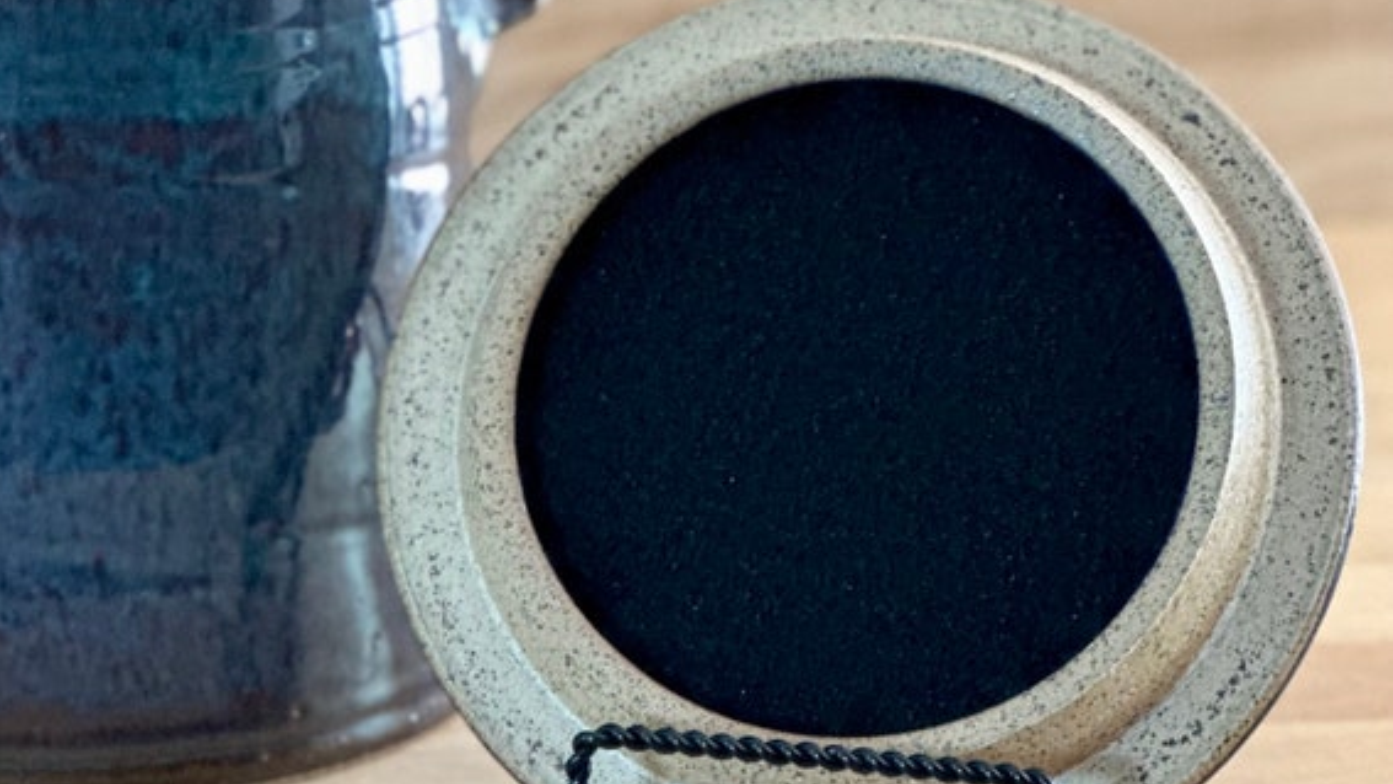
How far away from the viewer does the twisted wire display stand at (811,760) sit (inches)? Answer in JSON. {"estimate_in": 32.6}
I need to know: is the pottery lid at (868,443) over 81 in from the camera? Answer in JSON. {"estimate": false}
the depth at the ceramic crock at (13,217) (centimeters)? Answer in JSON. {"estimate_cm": 86.2}
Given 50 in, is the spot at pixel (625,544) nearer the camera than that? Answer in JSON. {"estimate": true}
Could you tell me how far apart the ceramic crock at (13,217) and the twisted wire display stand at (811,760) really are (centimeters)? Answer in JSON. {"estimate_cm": 17.2}
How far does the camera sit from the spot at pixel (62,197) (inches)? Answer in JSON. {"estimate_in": 34.0}
